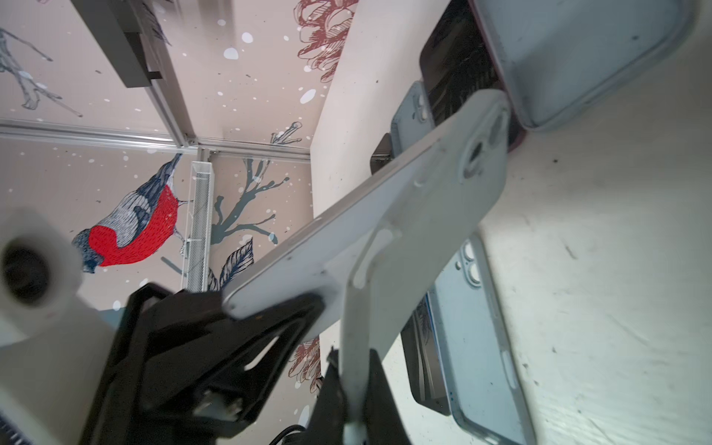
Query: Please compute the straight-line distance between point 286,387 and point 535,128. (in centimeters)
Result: 87.1 cm
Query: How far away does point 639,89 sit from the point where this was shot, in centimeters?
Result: 12.0 cm
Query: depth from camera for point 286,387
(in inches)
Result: 30.1 in
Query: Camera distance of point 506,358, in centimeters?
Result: 18.0 cm
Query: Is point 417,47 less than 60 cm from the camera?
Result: Yes
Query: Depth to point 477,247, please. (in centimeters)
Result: 20.4 cm
